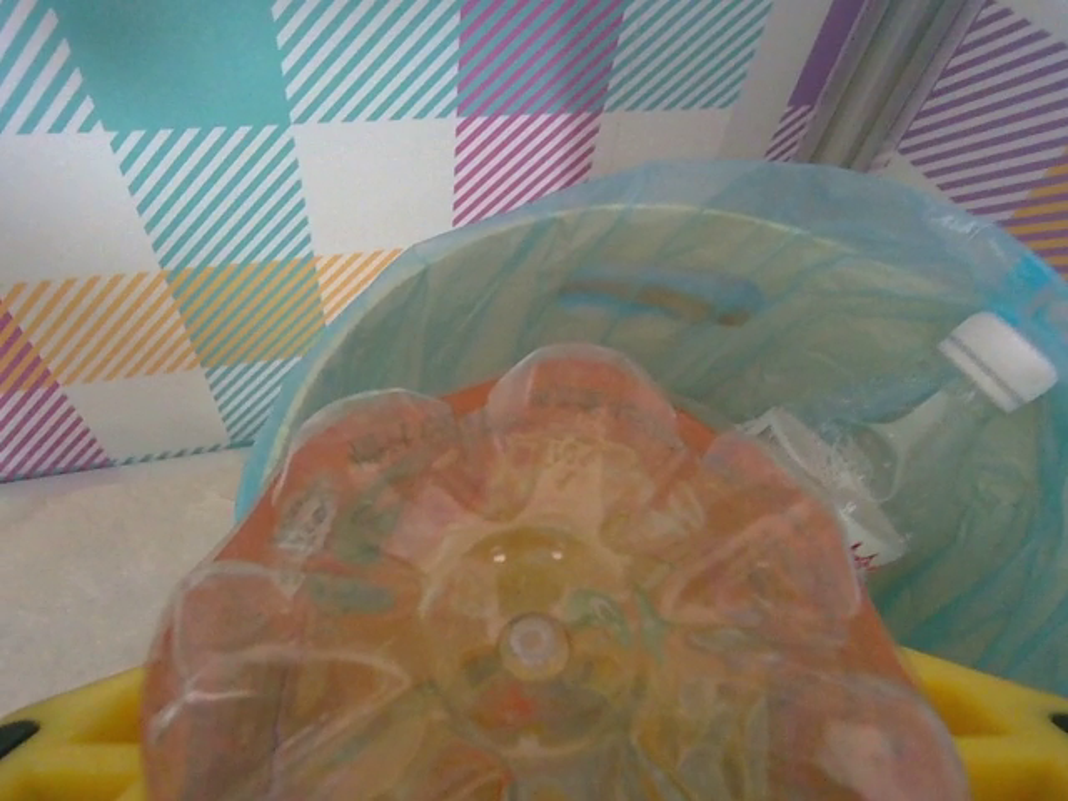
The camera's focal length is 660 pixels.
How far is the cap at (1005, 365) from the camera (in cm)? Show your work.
Physical size ~ 3.0 cm
Edges: (962, 324), (1036, 396)
Size in the image = sqrt((1036 - 962)**2 + (396 - 324)**2) = 103 px
Distance from the camera = focal length * physical size / size in the image = 660 * 3.0 / 103 = 19.2 cm
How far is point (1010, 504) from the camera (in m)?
0.207
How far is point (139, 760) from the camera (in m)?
0.058
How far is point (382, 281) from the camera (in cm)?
21.0
